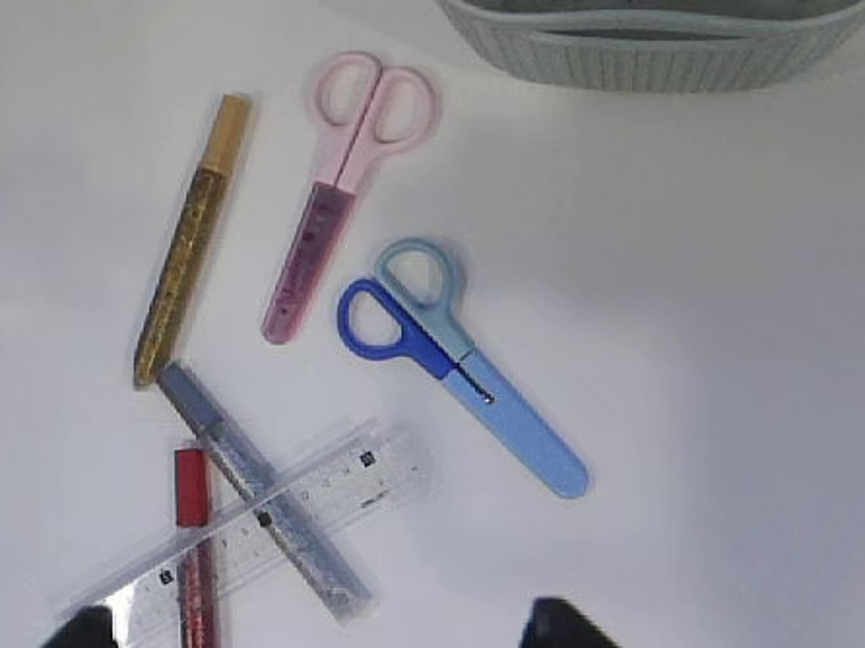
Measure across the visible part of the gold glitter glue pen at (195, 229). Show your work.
Physical span ~ 12.9 cm
Edges: (144, 387), (239, 96)
Apparent span = sqrt((239 - 144)**2 + (387 - 96)**2) = 306 px
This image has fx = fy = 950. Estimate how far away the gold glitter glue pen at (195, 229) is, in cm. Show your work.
Depth = focal length * physical span / apparent span = 950 * 12.9 / 306 = 40.0 cm
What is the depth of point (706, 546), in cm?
35.5
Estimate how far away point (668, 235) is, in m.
0.36
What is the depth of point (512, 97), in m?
0.38
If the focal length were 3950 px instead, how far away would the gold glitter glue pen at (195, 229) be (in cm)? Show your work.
Depth = focal length * physical span / apparent span = 3950 * 12.9 / 306 = 166.5 cm
